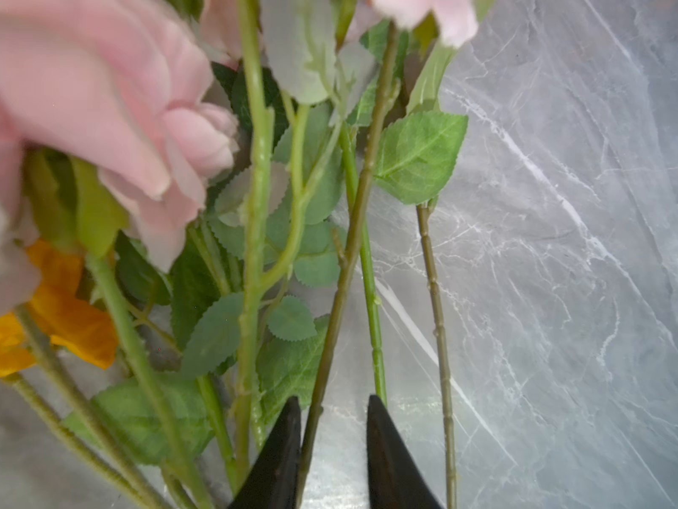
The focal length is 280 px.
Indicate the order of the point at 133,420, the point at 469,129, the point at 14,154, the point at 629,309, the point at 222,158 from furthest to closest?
the point at 629,309, the point at 469,129, the point at 133,420, the point at 222,158, the point at 14,154

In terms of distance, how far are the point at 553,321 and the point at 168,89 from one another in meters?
0.217

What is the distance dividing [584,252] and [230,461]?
0.230 m

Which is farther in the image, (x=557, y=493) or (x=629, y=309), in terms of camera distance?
(x=629, y=309)

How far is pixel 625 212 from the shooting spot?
0.195 m

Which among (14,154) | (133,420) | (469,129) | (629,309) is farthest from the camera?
(629,309)

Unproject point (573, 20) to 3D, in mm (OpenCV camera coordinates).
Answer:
(161, -149, 195)

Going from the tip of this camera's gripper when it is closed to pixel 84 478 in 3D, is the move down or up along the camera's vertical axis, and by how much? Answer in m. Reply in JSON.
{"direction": "down", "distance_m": 0.038}

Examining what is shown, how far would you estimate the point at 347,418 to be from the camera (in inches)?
5.70

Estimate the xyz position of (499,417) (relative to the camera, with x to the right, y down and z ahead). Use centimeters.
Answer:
(9.1, 8.6, 16.5)

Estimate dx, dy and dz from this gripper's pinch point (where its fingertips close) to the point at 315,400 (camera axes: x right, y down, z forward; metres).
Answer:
(-0.006, -0.002, 0.005)

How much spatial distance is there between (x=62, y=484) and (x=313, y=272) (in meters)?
0.131

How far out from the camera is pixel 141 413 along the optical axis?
111 millimetres

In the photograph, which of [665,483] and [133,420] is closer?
[133,420]

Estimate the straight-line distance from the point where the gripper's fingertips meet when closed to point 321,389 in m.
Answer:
0.008

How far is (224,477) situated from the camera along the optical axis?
0.131 m

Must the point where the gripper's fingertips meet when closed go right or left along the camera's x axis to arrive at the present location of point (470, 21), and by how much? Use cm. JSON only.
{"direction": "right", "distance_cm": 3.3}

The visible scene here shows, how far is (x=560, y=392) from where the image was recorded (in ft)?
0.576

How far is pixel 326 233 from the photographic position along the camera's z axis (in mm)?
131

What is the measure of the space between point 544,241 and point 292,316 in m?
0.160

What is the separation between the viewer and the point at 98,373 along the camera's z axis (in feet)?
0.396

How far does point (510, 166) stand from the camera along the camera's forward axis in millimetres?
176

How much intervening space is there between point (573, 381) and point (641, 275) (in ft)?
0.283

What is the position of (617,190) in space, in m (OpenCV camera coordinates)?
(0.188, -0.040, 0.195)

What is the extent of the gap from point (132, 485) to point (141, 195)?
4.59 inches

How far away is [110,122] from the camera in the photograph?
52 mm
